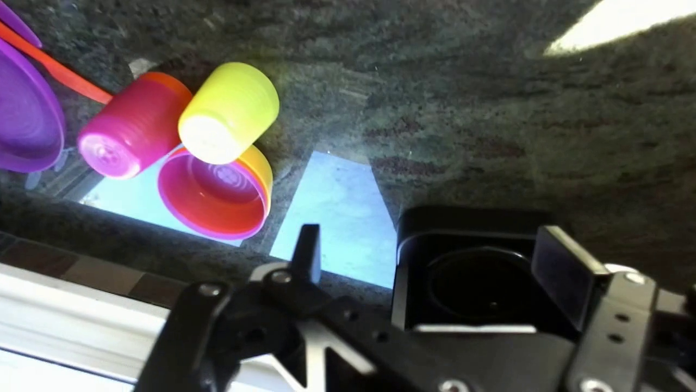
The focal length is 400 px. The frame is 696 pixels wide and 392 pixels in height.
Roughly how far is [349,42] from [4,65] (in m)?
0.371

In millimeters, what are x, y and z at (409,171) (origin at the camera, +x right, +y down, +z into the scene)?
(65, -29, 439)

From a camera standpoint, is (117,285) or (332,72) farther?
(117,285)

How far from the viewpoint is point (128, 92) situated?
0.382m

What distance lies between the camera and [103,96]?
0.435 metres

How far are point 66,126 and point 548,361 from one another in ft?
1.837

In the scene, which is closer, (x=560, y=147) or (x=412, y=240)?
(x=560, y=147)

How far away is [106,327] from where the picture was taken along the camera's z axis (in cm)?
58.4

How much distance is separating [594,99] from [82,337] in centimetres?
70.6

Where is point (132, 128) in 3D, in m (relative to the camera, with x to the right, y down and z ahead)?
(-0.194, -0.062, 0.355)

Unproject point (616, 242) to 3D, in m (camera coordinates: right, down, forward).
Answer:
(0.303, 0.052, 0.455)

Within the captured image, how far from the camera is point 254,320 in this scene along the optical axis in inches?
4.40

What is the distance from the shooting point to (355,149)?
432mm

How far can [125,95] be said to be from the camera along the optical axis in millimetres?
379

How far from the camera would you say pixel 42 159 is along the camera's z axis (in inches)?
19.32

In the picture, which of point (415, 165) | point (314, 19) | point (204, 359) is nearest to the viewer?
point (204, 359)

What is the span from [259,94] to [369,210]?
188 mm

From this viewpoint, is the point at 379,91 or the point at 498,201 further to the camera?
the point at 498,201

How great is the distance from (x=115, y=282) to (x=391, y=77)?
519 millimetres

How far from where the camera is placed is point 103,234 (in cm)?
59.1

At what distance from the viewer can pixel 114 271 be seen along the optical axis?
24.38 inches

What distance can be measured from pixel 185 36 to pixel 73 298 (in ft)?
1.383

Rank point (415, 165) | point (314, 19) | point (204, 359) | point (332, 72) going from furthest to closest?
point (415, 165) → point (332, 72) → point (314, 19) → point (204, 359)
